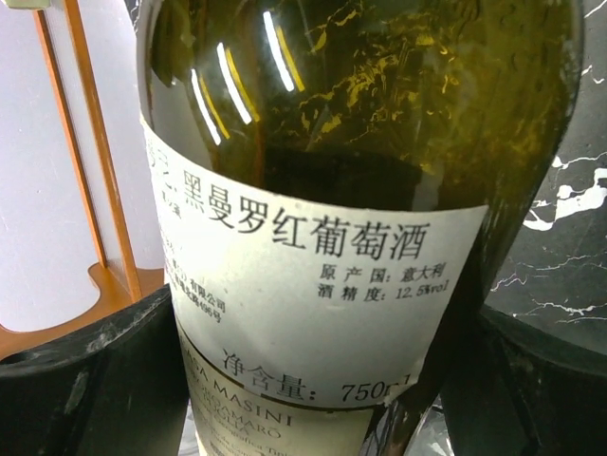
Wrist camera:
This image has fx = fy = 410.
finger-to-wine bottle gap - 10 cm
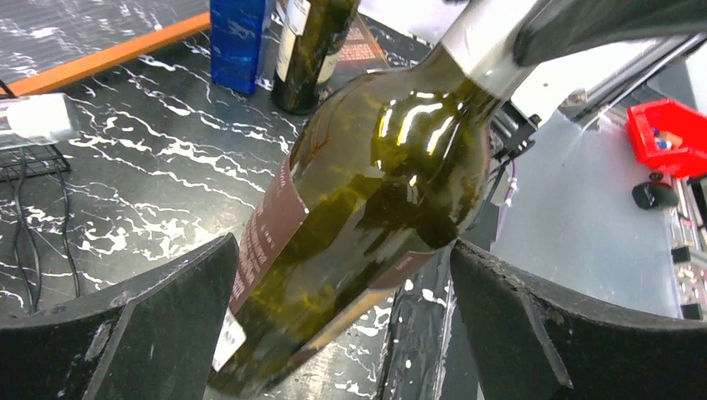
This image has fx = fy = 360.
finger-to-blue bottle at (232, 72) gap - 41 cm
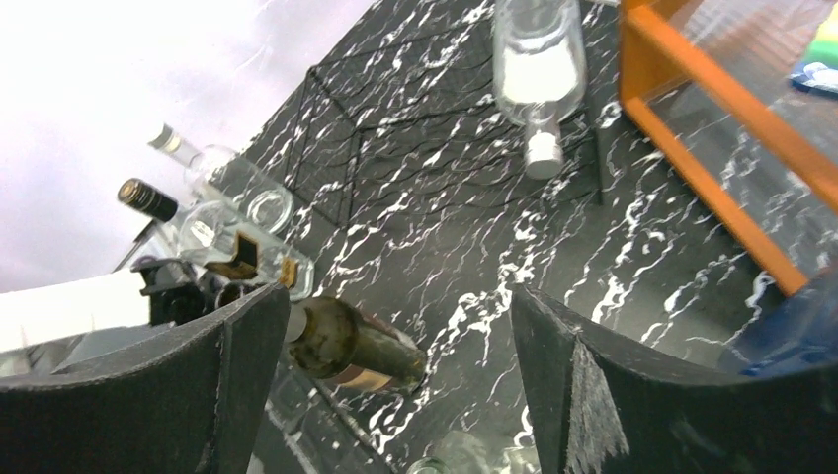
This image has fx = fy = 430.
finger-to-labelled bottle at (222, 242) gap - 41 cm
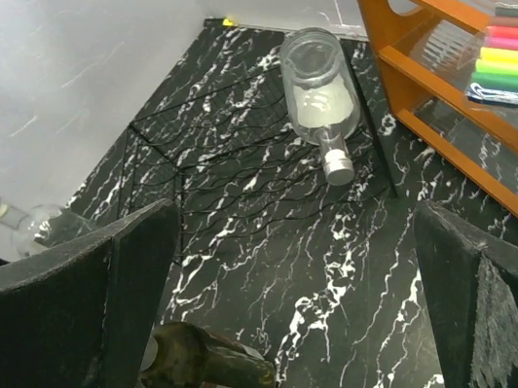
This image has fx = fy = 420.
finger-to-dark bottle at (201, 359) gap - 32 cm
